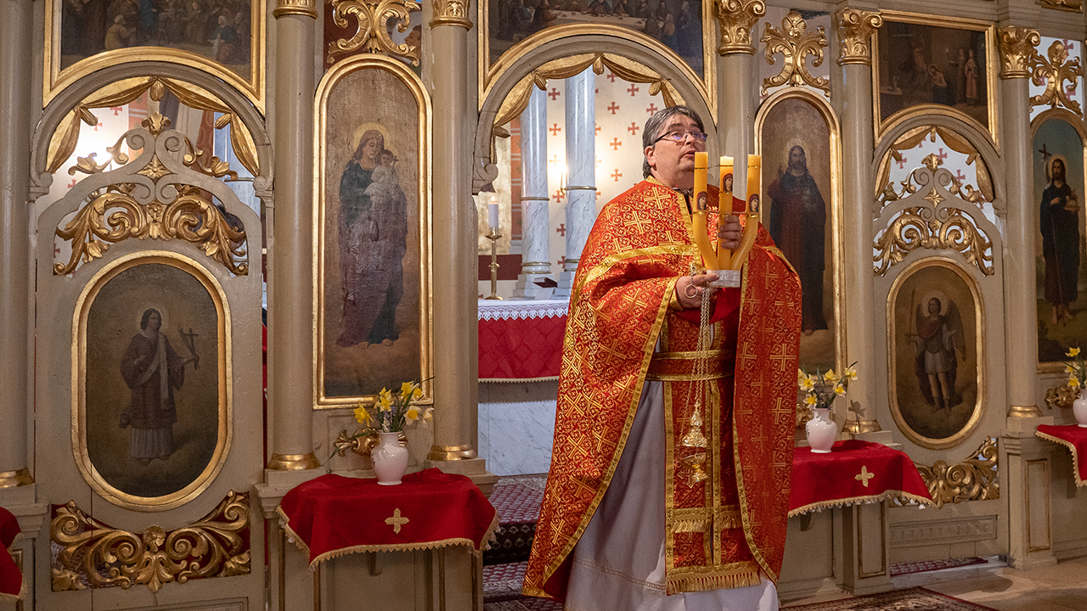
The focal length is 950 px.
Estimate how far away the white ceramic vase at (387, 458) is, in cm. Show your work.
Edge pixels: (389, 432), (389, 485)
Real size ≈ 29.3 cm
Size in the image = 485 − 432 = 53 px
Distance from the camera = focal length × real size / size in the image = 950 × 29.3 / 53 = 525.2 cm
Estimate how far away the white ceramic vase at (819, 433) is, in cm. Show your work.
Edge pixels: (821, 408), (821, 452)
Real size ≈ 29.2 cm
Size in the image = 452 − 408 = 44 px
Distance from the camera = focal length × real size / size in the image = 950 × 29.2 / 44 = 630.5 cm
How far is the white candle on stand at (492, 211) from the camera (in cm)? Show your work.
Edge pixels: (492, 197), (493, 229)
Real size ≈ 32.9 cm
Size in the image = √((493 − 492)² + (229 − 197)²) = 32 px
Distance from the camera = focal length × real size / size in the image = 950 × 32.9 / 32 = 976.7 cm
